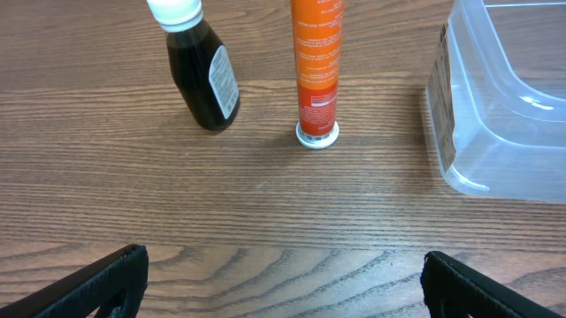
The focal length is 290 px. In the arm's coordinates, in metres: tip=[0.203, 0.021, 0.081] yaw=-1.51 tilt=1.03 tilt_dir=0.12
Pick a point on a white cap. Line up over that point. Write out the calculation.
White cap: at (175, 14)
Going straight down, the gripper lands at: (296, 298)
Error right in the image ≈ -0.064 m
Error up in the image ≈ 0.139 m
Image right, in the arm's axes = (cos(yaw), sin(yaw)) = (cos(-1.51), sin(-1.51)) = (0.061, -0.998)
Image up, in the arm's axes = (-sin(yaw), cos(yaw)) = (0.998, 0.061)
Move = error right × image right + error up × image up = -0.064 × (0.061, -0.998) + 0.139 × (0.998, 0.061) = (0.135, 0.072) m
Goal = tip + move = (0.203, 0.021) + (0.135, 0.072) = (0.338, 0.093) m
Length of the move = √(0.135² + 0.072²) = 0.153 m
Lined up before the move (within 0.02 m)? 0.153 ≥ 0.02, so no
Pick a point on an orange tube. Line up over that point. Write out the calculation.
Orange tube: at (317, 13)
Going straight down, the gripper lands at: (296, 298)
Error right in the image ≈ 0.018 m
Error up in the image ≈ 0.110 m
Image right, in the arm's axes = (cos(yaw), sin(yaw)) = (cos(-1.51), sin(-1.51)) = (0.061, -0.998)
Image up, in the arm's axes = (-sin(yaw), cos(yaw)) = (0.998, 0.061)
Move = error right × image right + error up × image up = 0.018 × (0.061, -0.998) + 0.110 × (0.998, 0.061) = (0.111, -0.011) m
Goal = tip + move = (0.203, 0.021) + (0.111, -0.011) = (0.314, 0.010) m
Length of the move = √(0.111² + (-0.011)²) = 0.112 m
Lined up before the move (within 0.02 m)? 0.112 ≥ 0.02, so no
